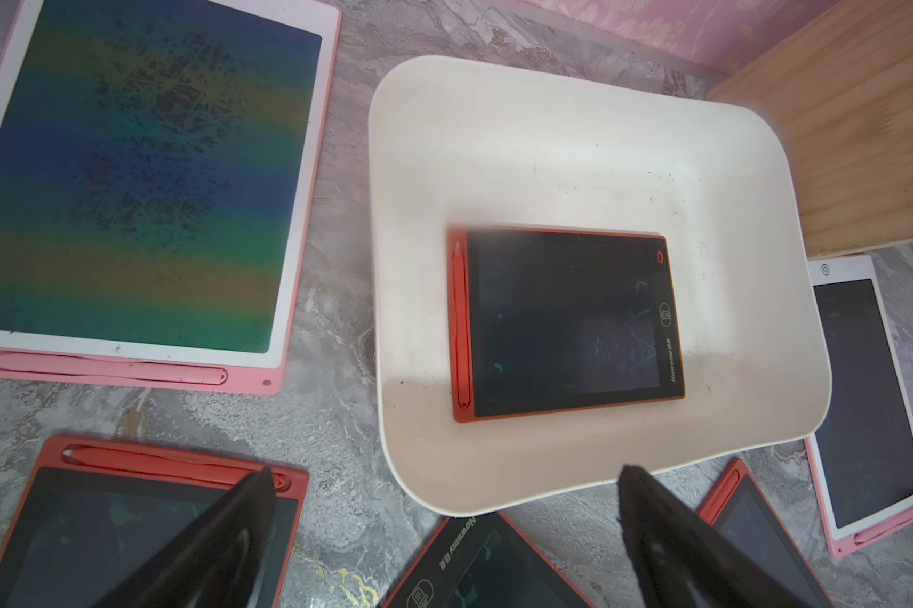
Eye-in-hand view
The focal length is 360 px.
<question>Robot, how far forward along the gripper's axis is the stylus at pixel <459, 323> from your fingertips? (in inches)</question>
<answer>Roughly 6.7 in ahead of the tips.</answer>
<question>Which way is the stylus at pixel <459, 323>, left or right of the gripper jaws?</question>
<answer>It's right for the stylus at pixel <459, 323>.</answer>
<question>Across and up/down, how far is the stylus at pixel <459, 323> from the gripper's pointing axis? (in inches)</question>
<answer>Shift 0.4 in right and 2.5 in down.</answer>
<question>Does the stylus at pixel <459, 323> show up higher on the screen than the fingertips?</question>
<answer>Yes.</answer>
